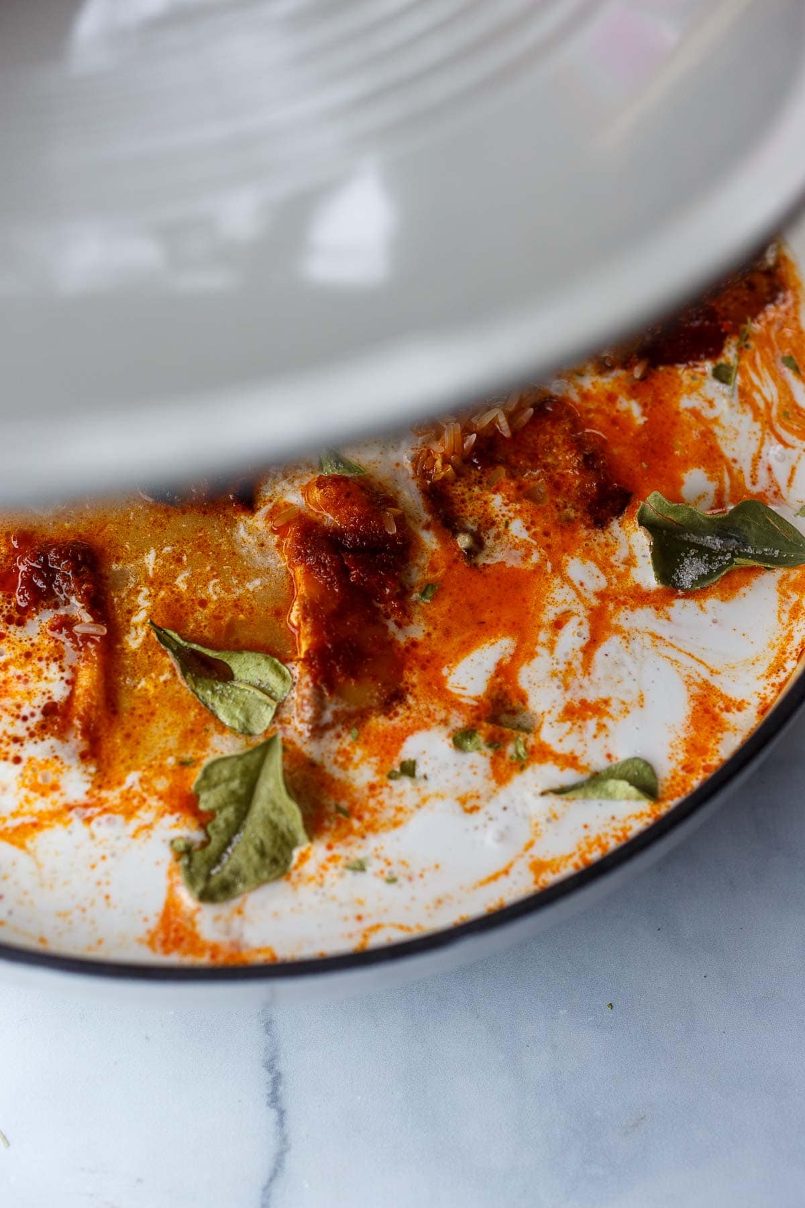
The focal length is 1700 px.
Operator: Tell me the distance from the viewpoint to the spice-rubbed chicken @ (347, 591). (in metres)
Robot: 0.427 metres.
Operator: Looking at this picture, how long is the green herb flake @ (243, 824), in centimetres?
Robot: 4.0 centimetres.
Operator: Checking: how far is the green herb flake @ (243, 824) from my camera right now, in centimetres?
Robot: 39.2 centimetres.
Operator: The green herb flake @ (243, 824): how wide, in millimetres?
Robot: 26 millimetres.
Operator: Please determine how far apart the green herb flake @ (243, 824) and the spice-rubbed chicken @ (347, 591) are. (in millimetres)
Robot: 68 millimetres.
